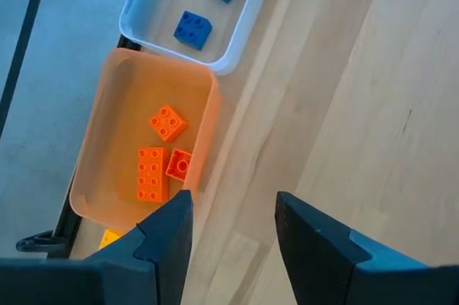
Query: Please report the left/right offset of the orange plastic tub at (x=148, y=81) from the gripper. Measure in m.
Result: 0.085 metres to the left, roughly.
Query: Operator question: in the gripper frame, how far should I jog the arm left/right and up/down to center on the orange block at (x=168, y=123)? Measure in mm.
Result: Go 57 millimetres to the left and 24 millimetres down.
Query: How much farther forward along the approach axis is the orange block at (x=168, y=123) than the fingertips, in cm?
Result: Looks like 23.7 centimetres.
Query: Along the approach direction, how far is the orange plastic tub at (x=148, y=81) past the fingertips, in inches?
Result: 10.7 inches or so.
